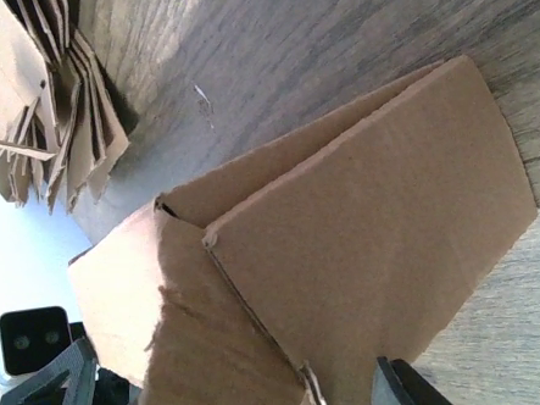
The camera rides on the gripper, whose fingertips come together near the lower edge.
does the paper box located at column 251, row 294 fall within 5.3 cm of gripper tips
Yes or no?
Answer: yes
